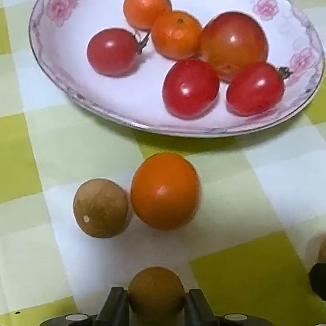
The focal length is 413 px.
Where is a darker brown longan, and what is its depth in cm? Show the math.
Position in the image: (155, 293)
Opposite edges: (144, 270), (169, 317)
Size in pixels = √((169 − 144)² + (317 − 270)²) = 53 px
Actual size ≈ 2.1 cm
Distance from the camera = focal length × actual size / size in pixels = 413 × 2.1 / 53 = 16.4 cm
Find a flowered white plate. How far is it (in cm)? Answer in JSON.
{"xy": [305, 93], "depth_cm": 21.1}
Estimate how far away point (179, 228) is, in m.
0.199
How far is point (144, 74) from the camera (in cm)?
23.9
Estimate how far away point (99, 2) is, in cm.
25.9
